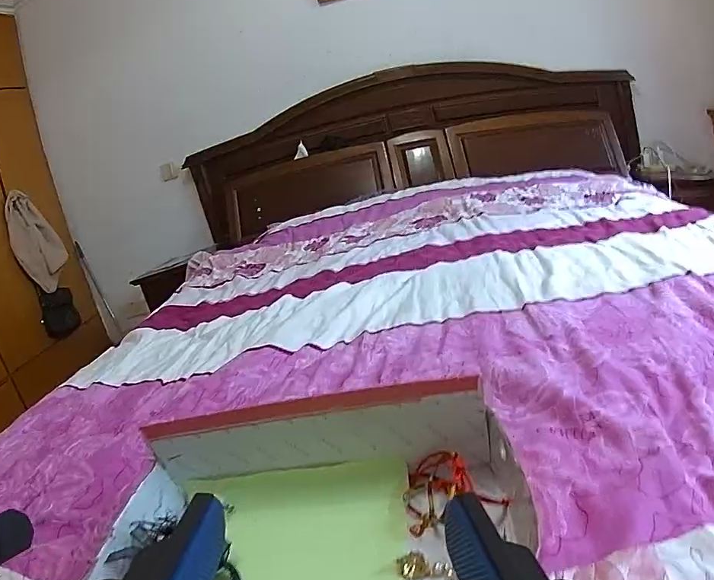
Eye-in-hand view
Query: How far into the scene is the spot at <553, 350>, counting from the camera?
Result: 45.8 cm.
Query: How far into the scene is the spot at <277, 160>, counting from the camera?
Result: 204.2 cm.
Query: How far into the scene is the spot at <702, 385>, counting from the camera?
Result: 32.6 cm.
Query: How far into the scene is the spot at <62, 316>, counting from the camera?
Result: 206.4 cm.
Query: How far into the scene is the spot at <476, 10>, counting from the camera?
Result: 176.4 cm.
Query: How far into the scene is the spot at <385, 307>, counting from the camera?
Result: 72.0 cm.
